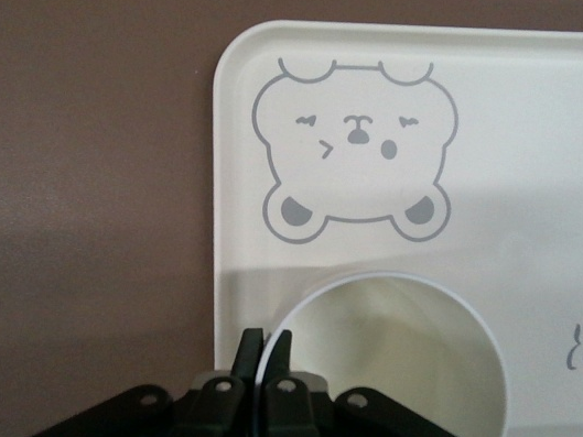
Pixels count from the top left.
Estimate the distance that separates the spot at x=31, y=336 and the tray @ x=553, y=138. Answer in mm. 277mm
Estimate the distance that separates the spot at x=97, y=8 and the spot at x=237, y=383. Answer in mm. 185mm
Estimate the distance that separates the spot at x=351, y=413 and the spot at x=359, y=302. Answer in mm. 98mm
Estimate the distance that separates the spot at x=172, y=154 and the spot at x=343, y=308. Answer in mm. 110mm
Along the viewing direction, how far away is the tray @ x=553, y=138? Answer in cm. 22.0cm
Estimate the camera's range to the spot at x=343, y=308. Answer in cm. 20.5cm
